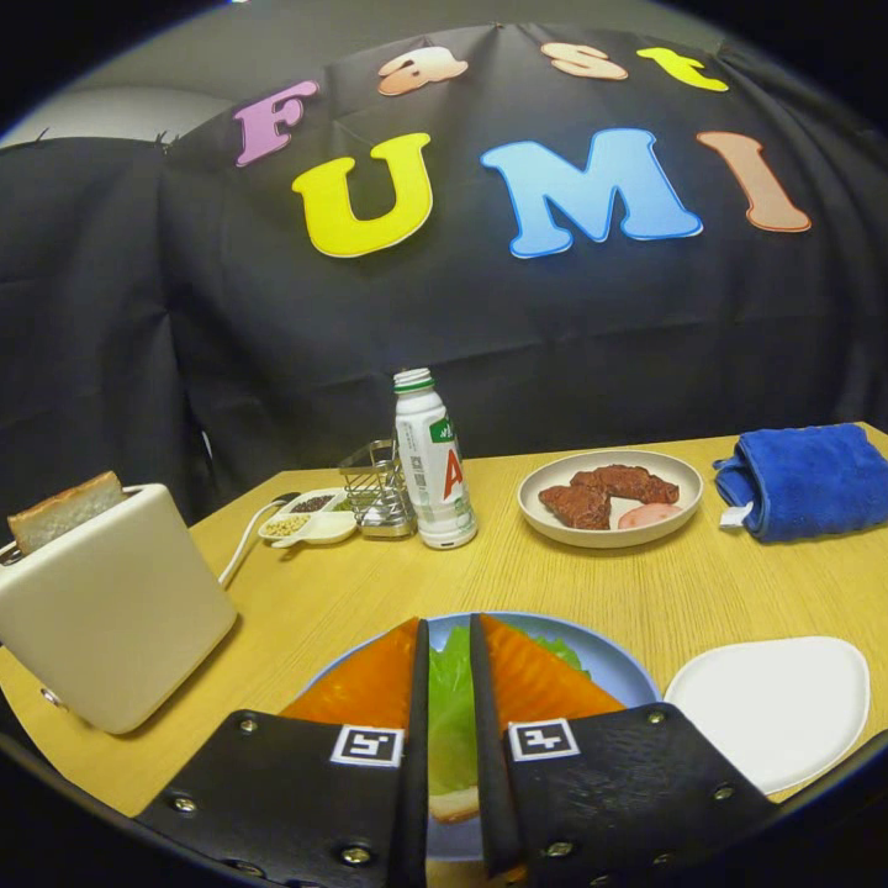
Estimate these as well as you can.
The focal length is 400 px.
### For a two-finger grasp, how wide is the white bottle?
Approximately 0.058 m.

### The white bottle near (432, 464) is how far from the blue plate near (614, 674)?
Approximately 0.267 m.

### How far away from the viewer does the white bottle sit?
Approximately 0.387 m.

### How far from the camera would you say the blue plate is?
Approximately 0.179 m.

